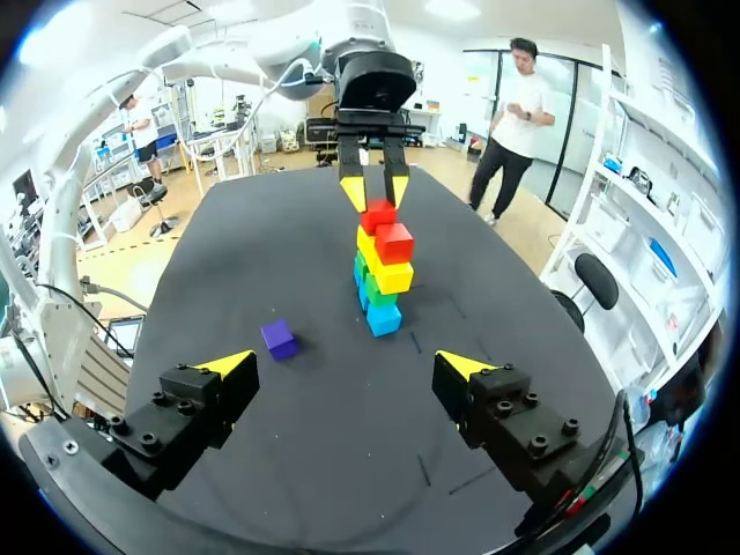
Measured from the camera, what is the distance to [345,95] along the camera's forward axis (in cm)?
19.1

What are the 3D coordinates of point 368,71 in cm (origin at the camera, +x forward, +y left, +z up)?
(15.4, -1.2, 16.6)

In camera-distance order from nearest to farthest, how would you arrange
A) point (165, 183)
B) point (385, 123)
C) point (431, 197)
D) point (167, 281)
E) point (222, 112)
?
point (385, 123) < point (167, 281) < point (431, 197) < point (222, 112) < point (165, 183)

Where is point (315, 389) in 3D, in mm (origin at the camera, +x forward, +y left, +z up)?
(230, 41, -124)

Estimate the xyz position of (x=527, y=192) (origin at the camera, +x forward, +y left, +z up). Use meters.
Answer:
(2.818, -2.567, 1.139)

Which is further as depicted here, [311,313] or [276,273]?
[276,273]

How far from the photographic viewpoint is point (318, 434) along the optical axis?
0.193 metres

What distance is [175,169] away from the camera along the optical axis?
10.362 feet

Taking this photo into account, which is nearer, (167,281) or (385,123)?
(385,123)

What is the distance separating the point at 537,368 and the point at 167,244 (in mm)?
2361

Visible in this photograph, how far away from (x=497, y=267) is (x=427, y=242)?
0.460 feet

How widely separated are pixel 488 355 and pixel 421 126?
0.942 feet

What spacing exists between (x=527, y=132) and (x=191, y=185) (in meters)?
3.632

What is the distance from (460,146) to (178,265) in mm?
4967

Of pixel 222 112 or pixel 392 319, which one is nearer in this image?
pixel 392 319

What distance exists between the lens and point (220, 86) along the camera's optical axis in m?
2.644

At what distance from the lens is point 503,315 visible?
1.006 feet

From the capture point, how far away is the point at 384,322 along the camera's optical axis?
267 mm

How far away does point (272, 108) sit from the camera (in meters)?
3.090

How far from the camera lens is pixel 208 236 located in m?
0.426

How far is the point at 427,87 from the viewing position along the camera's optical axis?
349.1 centimetres

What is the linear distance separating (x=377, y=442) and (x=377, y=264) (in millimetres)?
181

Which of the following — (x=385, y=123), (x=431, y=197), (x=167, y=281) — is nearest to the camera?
(x=385, y=123)
